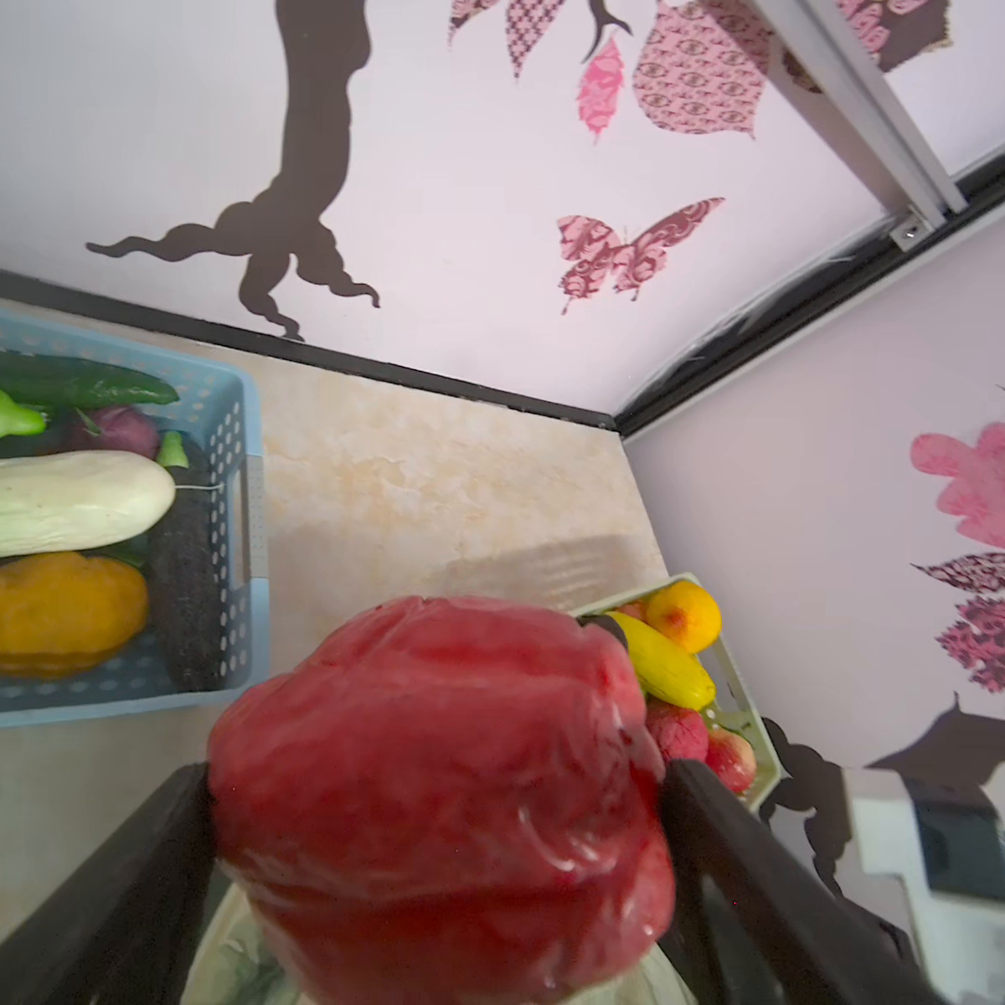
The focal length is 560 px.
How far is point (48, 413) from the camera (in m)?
0.339
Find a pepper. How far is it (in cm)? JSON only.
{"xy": [429, 696], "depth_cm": 8.4}
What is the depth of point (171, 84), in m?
0.362
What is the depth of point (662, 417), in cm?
84.9
